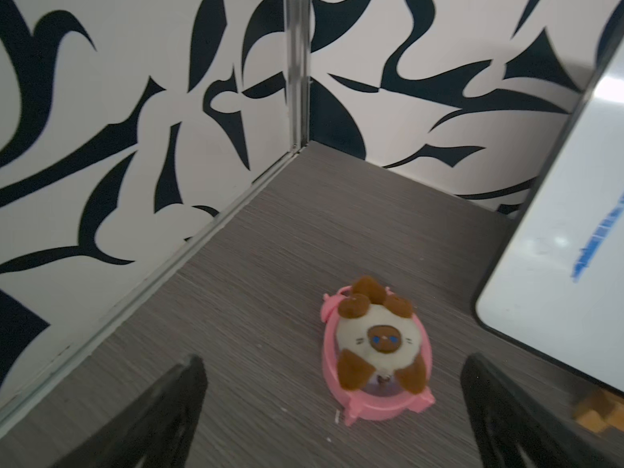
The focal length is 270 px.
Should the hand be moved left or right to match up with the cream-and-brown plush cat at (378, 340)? right
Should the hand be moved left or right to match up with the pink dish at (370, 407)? right
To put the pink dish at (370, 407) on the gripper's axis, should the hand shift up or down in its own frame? down
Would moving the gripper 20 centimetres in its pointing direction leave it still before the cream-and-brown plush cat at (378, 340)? no
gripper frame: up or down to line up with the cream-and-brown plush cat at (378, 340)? down
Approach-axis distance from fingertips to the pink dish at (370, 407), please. ~0.074 metres
